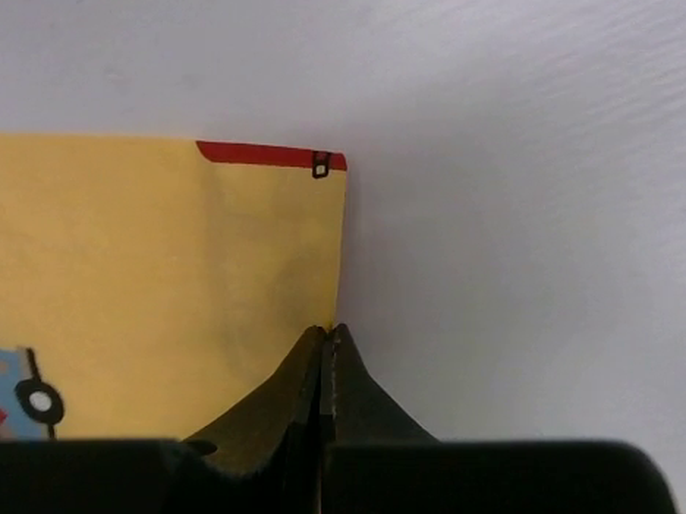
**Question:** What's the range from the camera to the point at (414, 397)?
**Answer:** 16 cm

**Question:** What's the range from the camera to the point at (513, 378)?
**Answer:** 15 cm

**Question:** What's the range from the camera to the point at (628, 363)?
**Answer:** 14 cm

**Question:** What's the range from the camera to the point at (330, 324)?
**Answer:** 15 cm

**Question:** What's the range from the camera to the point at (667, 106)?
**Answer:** 12 cm

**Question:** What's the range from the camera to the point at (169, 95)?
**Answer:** 15 cm

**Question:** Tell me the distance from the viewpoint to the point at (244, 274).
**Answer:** 15 cm

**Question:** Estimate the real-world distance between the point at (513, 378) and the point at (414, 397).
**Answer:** 3 cm

